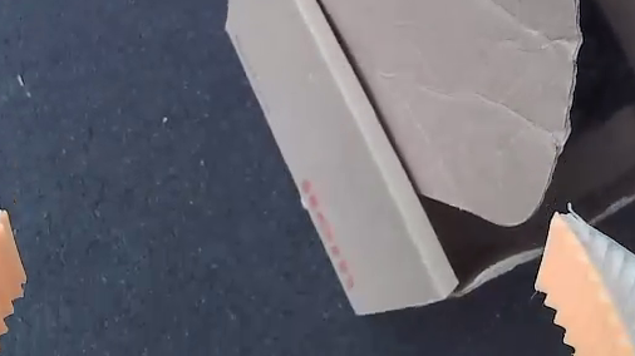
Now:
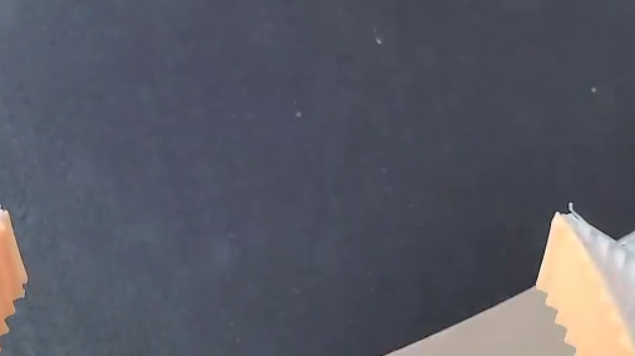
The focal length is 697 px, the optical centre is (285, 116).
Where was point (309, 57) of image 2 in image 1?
out of view
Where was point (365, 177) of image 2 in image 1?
out of view
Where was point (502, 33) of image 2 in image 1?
out of view
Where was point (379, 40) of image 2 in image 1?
out of view
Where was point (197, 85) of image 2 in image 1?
out of view
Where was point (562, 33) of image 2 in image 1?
out of view
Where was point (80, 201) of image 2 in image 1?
out of view
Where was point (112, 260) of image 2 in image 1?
out of view
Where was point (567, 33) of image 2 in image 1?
out of view
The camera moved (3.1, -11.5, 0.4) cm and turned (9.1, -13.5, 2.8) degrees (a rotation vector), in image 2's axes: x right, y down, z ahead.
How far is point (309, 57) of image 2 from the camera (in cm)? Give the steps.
Same point in image 1: out of view, so can't triangulate
Estimated depth ≈ 36.1 cm
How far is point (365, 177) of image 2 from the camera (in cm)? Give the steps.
Same point in image 1: out of view, so can't triangulate
Estimated depth ≈ 32.4 cm
